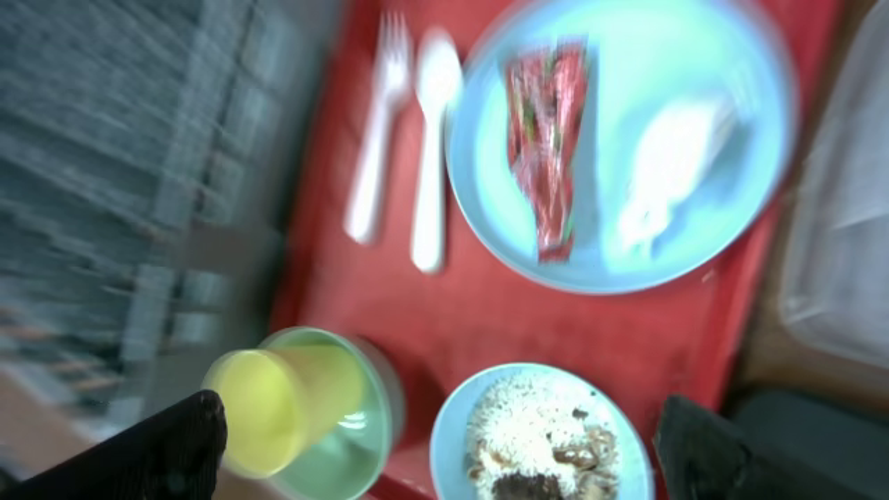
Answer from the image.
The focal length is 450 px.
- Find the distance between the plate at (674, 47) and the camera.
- 259 millimetres
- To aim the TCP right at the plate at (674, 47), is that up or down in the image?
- up
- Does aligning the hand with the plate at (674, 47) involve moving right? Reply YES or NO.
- YES
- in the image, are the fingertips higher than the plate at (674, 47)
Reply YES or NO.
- NO
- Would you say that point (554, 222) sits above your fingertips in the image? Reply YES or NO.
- YES
